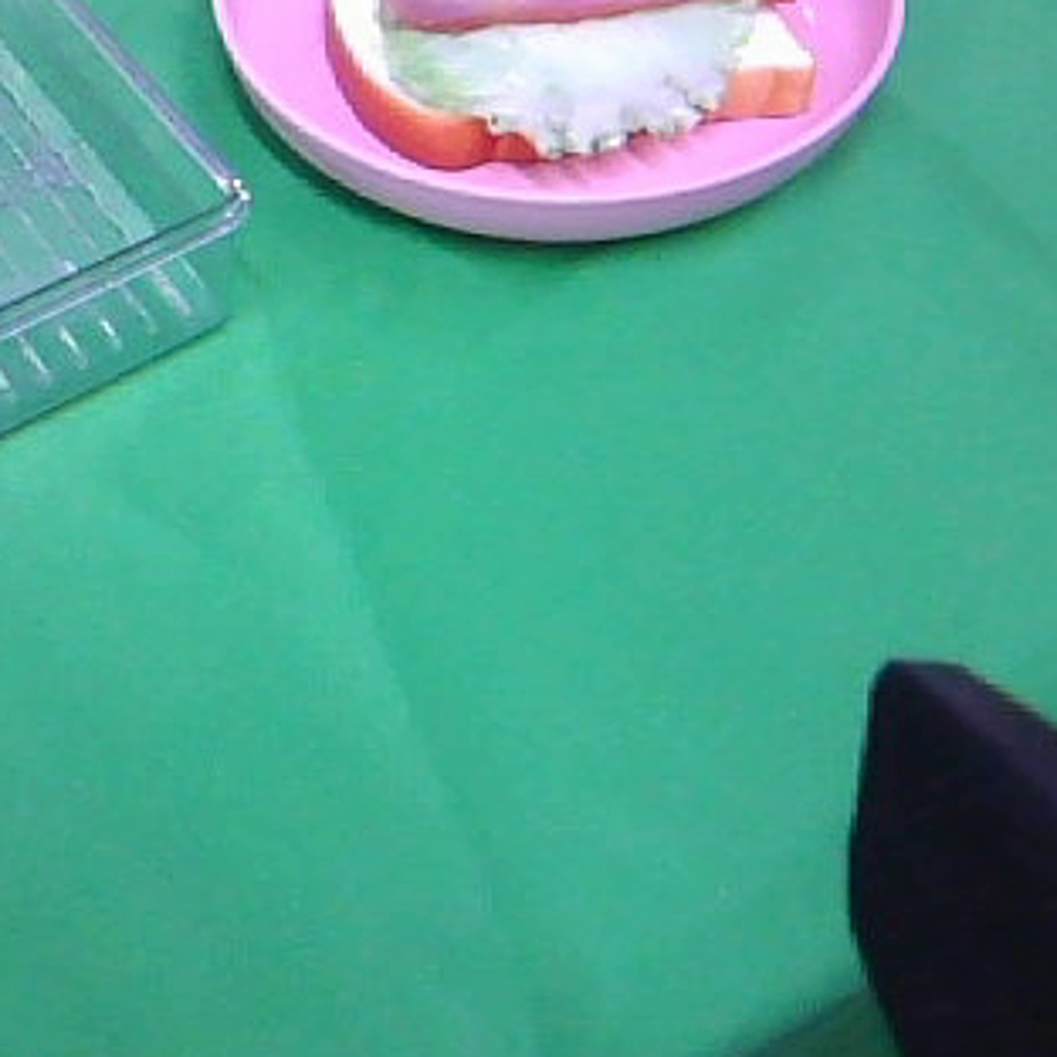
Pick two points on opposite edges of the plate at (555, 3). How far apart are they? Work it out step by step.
True size ≈ 20.7 cm
Edge pixels: (215, 3), (902, 3)
Apparent size = 902 - 215 = 687 px
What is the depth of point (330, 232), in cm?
48.7
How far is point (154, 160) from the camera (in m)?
0.471
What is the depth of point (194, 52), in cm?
54.0
